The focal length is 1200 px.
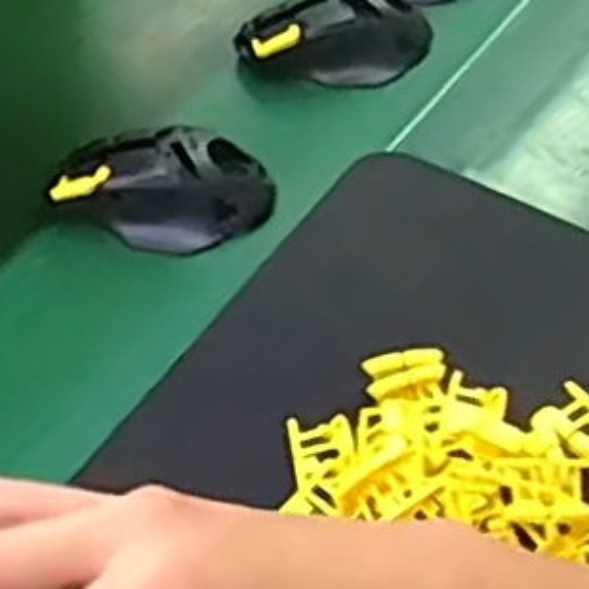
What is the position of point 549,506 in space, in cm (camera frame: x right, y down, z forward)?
(10.4, 8.6, 49.0)

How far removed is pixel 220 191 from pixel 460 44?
0.204 m

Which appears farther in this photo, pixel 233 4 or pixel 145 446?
pixel 233 4

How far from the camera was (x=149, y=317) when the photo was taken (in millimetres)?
655

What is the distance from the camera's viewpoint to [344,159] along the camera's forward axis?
0.726m

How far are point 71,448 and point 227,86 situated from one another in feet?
0.764

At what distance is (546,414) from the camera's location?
522 millimetres

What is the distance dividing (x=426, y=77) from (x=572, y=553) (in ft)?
1.104

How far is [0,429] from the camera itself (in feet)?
2.194

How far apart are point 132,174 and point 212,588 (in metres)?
0.332

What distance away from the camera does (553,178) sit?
2.102ft

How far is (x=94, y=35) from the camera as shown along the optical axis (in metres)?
0.855

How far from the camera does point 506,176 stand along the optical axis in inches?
24.99

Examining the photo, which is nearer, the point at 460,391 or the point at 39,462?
the point at 460,391

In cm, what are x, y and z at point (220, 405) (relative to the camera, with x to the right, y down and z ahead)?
(-3.9, 5.9, 65.0)

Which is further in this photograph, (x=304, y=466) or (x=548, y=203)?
(x=548, y=203)

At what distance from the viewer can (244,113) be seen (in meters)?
0.734

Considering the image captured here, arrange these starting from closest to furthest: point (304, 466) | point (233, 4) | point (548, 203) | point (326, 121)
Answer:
point (304, 466), point (548, 203), point (326, 121), point (233, 4)

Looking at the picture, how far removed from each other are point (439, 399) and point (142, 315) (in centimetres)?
19.5

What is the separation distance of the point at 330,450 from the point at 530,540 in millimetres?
91

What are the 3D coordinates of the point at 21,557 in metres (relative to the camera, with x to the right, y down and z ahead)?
(-0.071, 0.069, 0.323)

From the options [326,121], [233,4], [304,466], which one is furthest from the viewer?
[233,4]

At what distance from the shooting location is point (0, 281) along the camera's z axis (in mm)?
647
